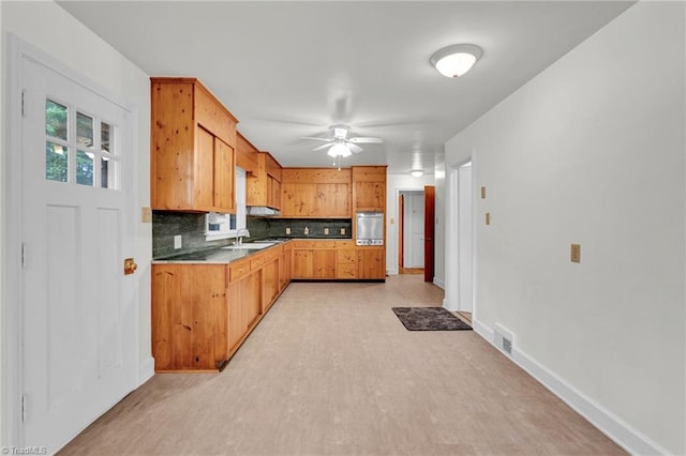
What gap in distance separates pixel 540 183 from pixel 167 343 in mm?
3261

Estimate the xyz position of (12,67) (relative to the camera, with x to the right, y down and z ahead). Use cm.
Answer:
(-155, -75, 152)

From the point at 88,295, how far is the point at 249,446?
1340mm

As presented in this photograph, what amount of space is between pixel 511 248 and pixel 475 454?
179cm

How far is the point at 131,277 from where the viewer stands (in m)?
2.41

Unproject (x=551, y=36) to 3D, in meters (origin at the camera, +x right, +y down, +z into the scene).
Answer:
(1.30, -1.19, 2.03)

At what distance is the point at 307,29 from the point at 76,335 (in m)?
2.28

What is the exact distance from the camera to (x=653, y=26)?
166 centimetres

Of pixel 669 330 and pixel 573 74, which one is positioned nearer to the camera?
pixel 669 330

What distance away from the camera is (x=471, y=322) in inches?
157

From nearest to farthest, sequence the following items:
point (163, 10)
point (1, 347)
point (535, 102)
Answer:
1. point (1, 347)
2. point (163, 10)
3. point (535, 102)

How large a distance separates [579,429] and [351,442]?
1.36 metres

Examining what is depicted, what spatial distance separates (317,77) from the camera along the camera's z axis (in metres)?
2.59

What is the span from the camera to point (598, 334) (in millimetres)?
1991

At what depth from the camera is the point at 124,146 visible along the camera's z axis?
7.78 feet

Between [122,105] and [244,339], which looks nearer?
[122,105]

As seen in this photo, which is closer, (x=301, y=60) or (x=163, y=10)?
(x=163, y=10)

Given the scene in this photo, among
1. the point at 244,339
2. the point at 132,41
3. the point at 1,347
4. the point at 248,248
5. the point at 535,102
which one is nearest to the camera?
the point at 1,347

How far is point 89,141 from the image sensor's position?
206 centimetres

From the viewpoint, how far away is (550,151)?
95.8 inches

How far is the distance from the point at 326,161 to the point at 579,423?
5.19 m

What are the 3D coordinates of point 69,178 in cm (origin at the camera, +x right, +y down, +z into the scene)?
(-158, -29, 188)

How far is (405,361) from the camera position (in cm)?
289
